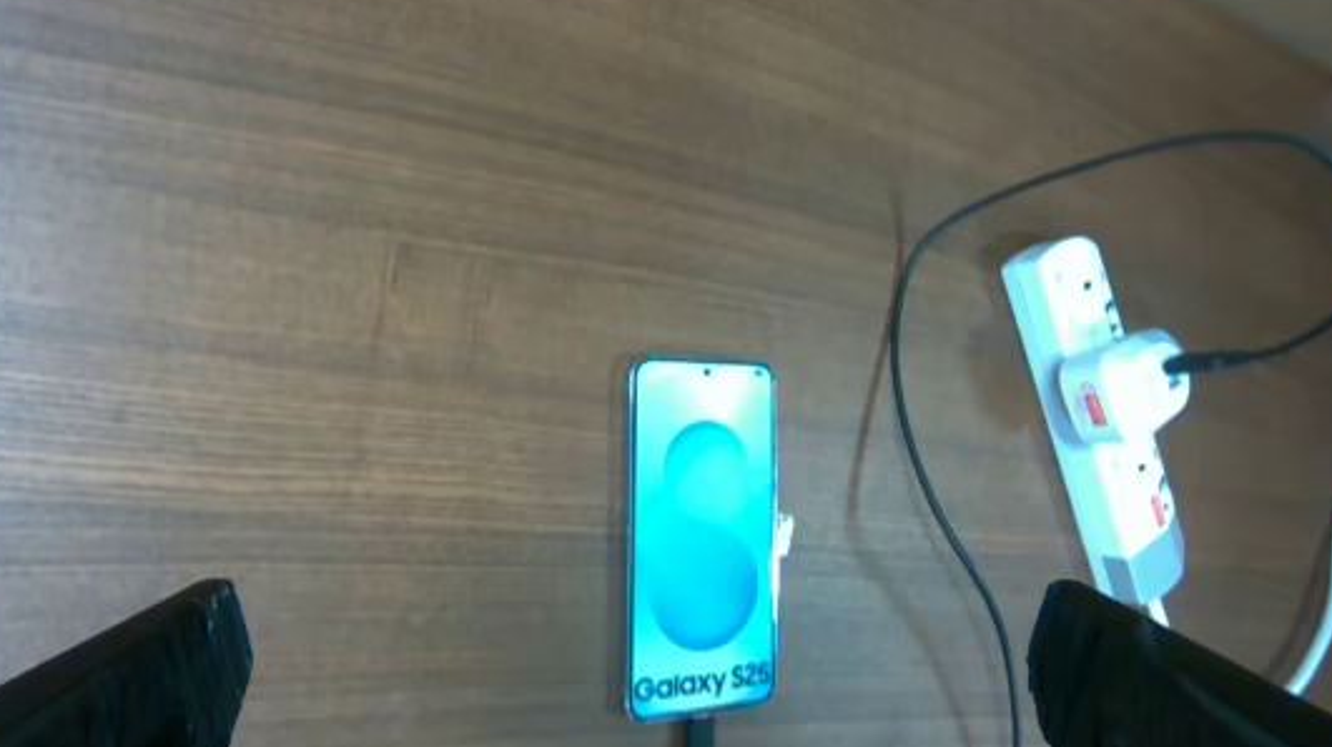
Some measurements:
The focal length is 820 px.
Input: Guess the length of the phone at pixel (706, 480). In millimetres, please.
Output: roughly 146 millimetres
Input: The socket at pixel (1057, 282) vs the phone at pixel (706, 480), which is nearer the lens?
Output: the phone
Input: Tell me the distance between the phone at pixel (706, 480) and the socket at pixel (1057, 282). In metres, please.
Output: roughly 0.234 metres
